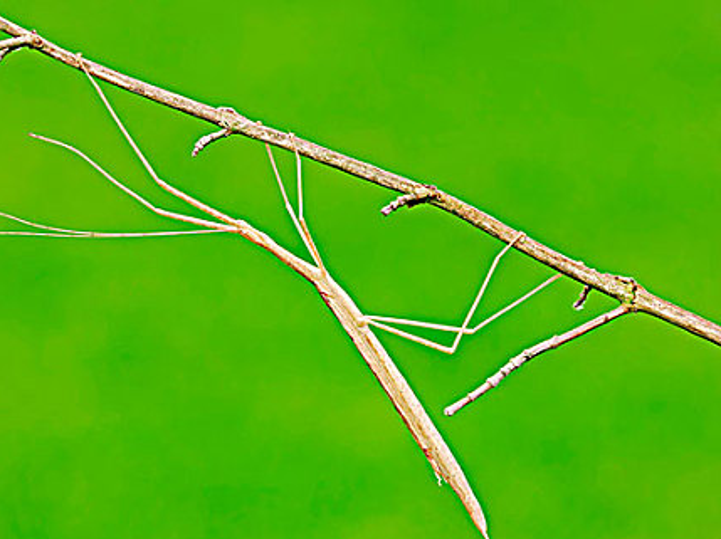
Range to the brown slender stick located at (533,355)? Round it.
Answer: The brown slender stick located at (533,355) sits about 26 cm away.
